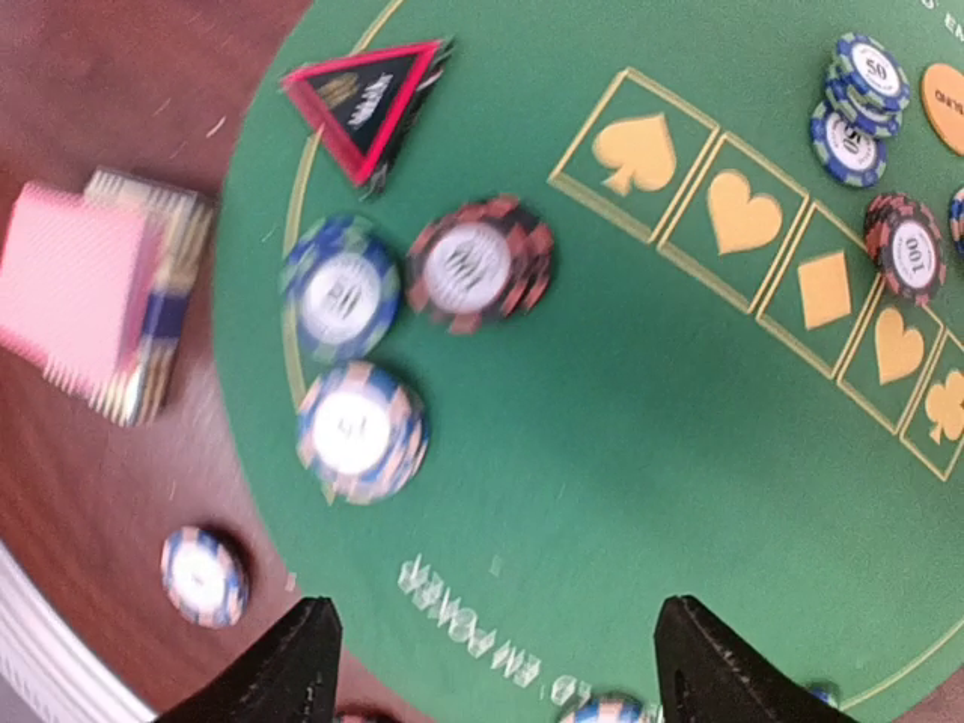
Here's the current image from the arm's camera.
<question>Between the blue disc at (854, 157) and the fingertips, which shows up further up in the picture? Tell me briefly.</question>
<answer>In the picture, the blue disc at (854, 157) appears further up.</answer>
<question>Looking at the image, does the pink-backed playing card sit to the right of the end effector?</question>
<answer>No</answer>
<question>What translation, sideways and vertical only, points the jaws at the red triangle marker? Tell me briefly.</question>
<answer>Approximately 4.8 cm to the left and 10.7 cm up.</answer>
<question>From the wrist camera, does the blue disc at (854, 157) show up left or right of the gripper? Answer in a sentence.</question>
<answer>Pretty sure it's right.</answer>
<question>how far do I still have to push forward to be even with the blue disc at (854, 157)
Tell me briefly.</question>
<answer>11.8 cm.</answer>
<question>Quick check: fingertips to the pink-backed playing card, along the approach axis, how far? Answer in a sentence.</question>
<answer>I'd say 9.2 cm.</answer>
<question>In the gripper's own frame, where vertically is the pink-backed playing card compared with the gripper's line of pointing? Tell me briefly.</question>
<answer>6.0 cm up relative to the gripper axis.</answer>
